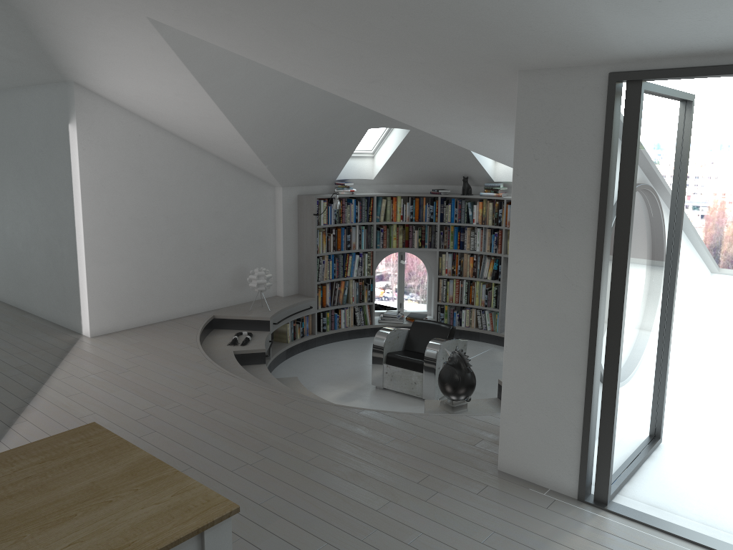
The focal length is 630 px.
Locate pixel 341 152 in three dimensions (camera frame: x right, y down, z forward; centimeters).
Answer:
(-31, -131, 805)

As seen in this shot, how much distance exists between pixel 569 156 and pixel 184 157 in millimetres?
5007

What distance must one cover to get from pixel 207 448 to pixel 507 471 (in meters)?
1.98

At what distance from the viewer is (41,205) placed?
23.1 feet

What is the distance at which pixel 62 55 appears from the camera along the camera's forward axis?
219 inches

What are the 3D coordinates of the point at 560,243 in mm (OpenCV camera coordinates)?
(1093, -68, 3580)

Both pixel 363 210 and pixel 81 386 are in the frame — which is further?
pixel 363 210

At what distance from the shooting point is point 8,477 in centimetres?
234

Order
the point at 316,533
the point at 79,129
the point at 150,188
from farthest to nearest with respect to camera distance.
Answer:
the point at 150,188 > the point at 79,129 > the point at 316,533

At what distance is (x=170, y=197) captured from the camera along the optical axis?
721 centimetres

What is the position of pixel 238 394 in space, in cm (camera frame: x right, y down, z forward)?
(-105, 114, 519)

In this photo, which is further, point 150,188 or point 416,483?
point 150,188

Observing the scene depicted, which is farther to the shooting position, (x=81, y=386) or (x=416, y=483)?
(x=81, y=386)

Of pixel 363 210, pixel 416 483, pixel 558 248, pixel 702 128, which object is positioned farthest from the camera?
pixel 702 128

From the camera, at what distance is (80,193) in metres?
6.42

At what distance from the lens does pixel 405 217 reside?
900cm

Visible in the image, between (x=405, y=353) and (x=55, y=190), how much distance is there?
13.7ft

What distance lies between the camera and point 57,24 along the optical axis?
4887mm

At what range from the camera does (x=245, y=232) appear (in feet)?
26.5

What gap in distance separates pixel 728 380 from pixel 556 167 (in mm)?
3413

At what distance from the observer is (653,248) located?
21926 millimetres

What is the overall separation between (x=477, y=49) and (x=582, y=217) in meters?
1.09

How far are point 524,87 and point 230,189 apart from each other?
16.3ft
